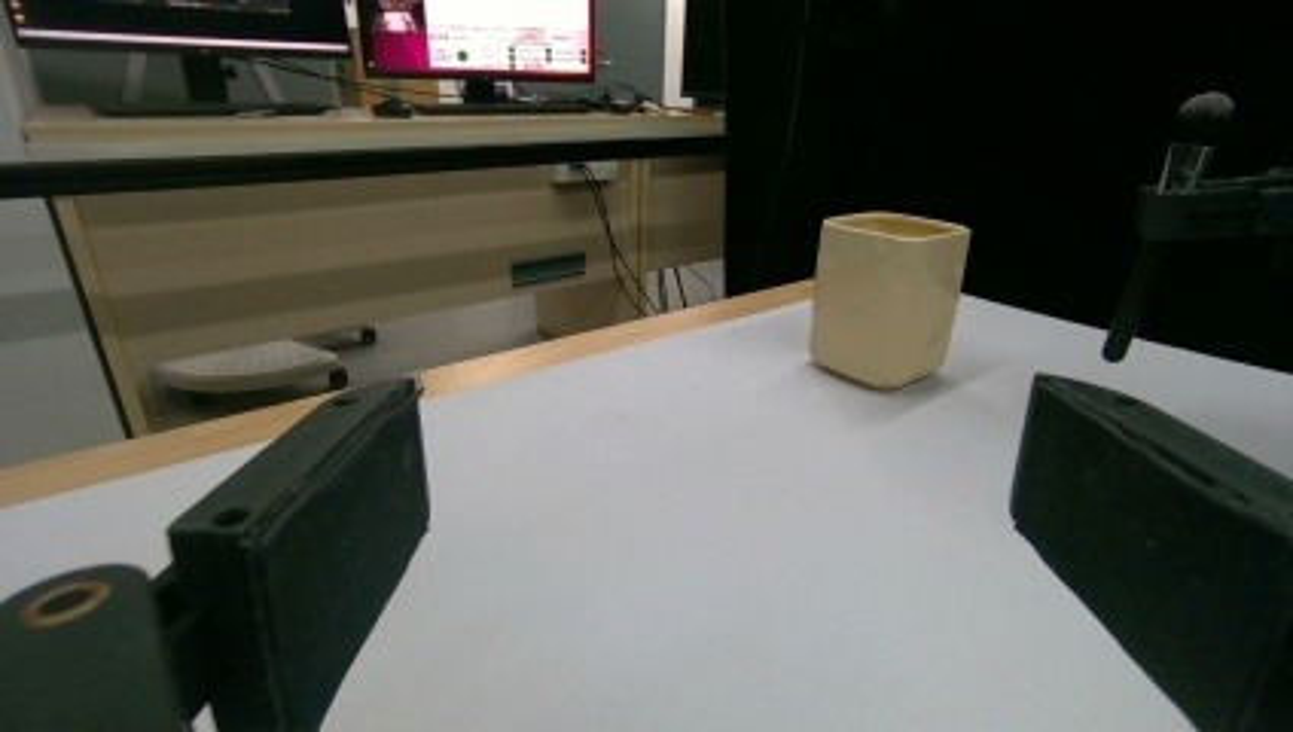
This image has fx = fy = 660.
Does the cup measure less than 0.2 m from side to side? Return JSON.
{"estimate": true}
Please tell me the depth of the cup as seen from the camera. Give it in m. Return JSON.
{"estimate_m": 0.434}
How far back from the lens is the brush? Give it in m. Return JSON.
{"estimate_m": 0.331}
